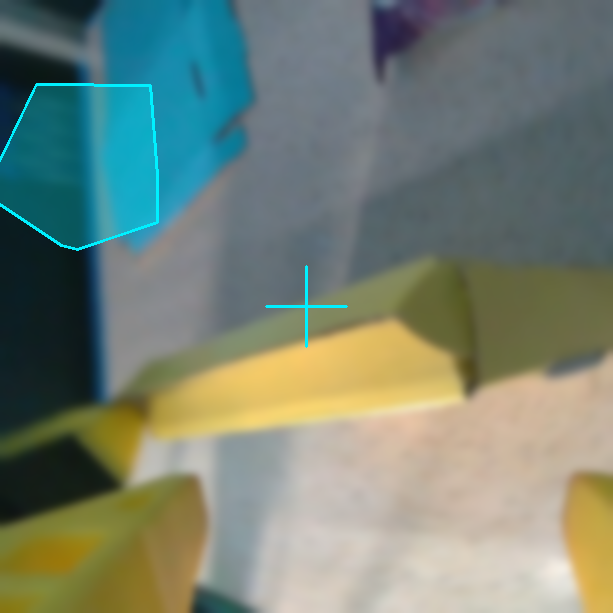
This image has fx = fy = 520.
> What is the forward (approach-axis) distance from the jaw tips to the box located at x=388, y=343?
Along where the gripper points, the separation between its tips and the box located at x=388, y=343 is 2.0 inches.
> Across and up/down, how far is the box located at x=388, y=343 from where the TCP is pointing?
To center the box located at x=388, y=343 on the tool axis, the gripper moves 0.1 inches right and 0.1 inches up.
